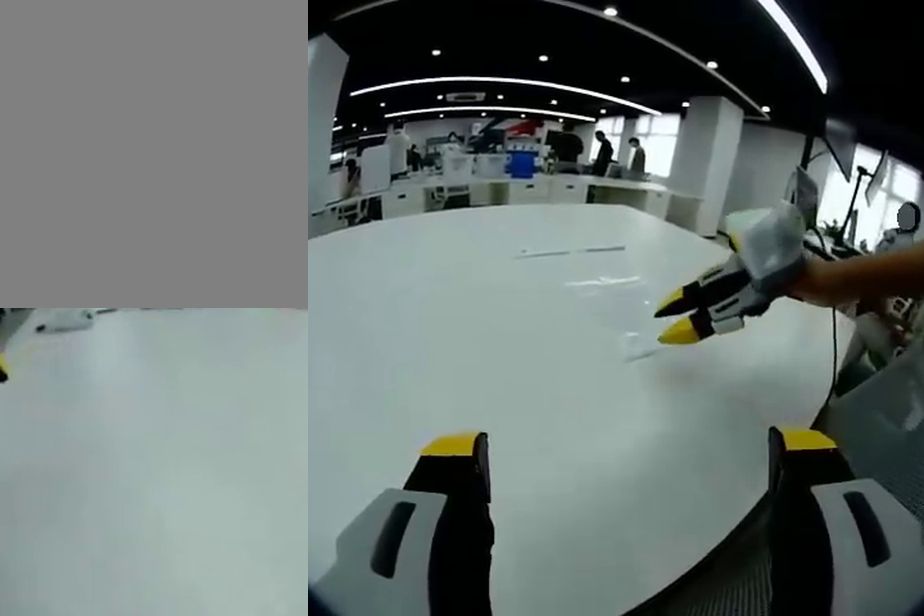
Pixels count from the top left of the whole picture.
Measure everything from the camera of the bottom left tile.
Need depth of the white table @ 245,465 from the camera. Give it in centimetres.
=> 27.7 cm
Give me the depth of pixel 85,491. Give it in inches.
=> 10.2 in
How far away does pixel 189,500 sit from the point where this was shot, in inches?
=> 9.6 in
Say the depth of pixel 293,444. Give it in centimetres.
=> 30.4 cm
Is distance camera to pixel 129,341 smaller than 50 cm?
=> No
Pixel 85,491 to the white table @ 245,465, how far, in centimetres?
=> 13.7 cm
